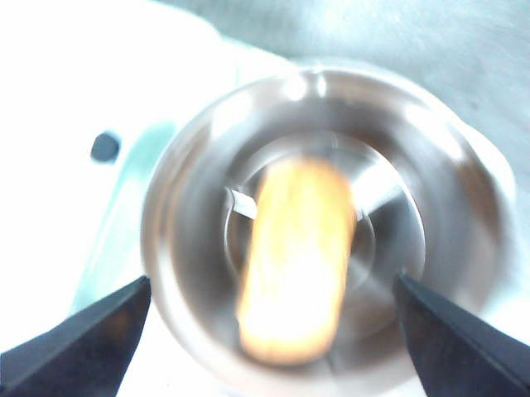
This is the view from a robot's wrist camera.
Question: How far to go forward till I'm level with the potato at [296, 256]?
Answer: About 4.1 cm.

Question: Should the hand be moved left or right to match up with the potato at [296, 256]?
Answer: Right.

